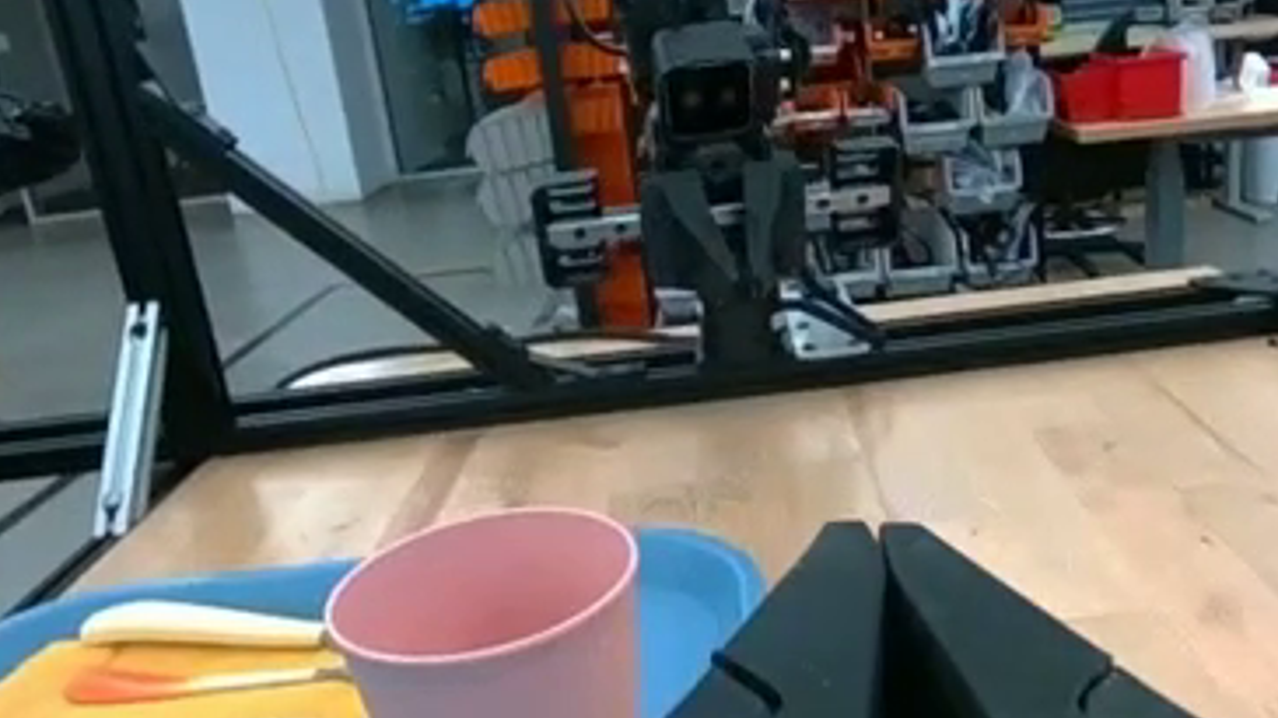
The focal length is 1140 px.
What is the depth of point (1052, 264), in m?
2.699
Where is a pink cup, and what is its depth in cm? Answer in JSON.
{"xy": [484, 614], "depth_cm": 31.8}
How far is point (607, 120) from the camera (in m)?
2.387
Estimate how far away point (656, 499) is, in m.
0.580
